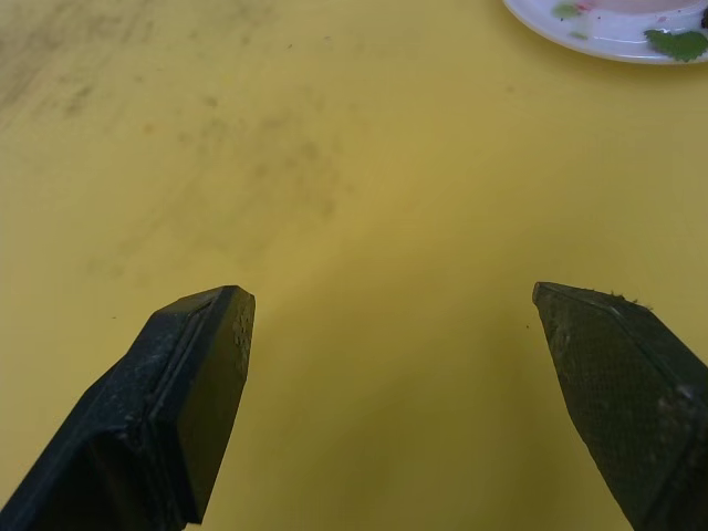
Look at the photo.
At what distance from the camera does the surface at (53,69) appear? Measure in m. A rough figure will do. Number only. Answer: 0.23
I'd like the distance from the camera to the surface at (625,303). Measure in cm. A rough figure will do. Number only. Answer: 8
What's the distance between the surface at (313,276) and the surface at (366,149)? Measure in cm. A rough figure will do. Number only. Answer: 5
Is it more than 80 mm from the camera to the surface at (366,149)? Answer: Yep
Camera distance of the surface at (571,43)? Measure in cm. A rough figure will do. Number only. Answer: 15
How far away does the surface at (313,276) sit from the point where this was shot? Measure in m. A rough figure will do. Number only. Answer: 0.14
